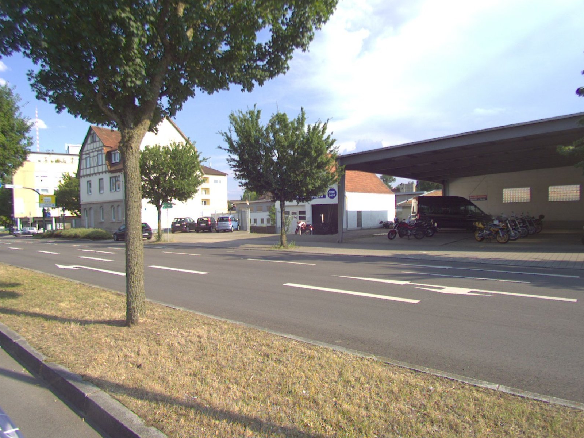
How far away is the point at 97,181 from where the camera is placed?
1533 inches

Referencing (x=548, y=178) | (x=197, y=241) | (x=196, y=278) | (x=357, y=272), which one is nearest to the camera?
(x=196, y=278)

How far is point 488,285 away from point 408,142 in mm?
11360

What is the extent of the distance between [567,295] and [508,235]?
39.3 ft

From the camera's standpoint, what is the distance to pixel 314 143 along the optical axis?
17243mm

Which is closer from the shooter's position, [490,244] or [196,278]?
[196,278]

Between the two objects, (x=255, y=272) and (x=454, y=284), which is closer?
(x=454, y=284)

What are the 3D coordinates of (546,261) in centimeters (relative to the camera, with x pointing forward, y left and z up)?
(1232, -821, -132)

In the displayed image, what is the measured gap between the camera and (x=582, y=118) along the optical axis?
11929mm

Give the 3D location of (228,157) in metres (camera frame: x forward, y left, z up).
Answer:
(20.39, 3.62, 3.40)

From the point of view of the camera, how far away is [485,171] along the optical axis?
101 feet

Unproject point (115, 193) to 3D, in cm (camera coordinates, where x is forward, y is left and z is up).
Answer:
(3647, 1823, 257)

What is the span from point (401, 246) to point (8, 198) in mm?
87967

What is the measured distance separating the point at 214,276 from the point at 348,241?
13.5 m

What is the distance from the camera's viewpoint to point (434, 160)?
21.6 metres

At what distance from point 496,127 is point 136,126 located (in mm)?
16063

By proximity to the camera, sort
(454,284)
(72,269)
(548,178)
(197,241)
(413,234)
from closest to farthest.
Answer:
(454,284) → (72,269) → (413,234) → (197,241) → (548,178)

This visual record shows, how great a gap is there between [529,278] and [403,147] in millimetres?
11116

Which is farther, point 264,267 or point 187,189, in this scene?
point 187,189

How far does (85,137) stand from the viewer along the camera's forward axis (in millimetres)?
39276

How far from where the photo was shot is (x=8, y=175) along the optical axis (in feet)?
38.7

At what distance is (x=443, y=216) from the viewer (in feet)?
90.4

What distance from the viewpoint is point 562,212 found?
30729 millimetres
